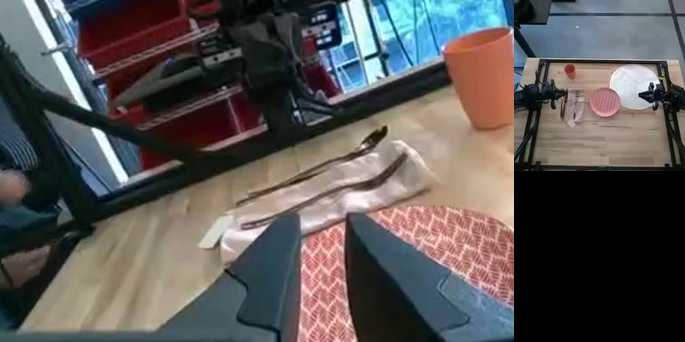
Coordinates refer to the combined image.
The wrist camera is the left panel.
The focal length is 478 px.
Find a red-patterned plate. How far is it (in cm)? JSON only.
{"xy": [482, 250], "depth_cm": 35.1}
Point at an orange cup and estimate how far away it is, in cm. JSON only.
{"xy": [488, 75], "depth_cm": 52.2}
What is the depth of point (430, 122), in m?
0.635
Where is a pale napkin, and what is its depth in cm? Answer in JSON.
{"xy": [331, 204], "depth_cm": 52.2}
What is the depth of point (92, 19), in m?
2.206
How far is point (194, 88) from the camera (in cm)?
112.3
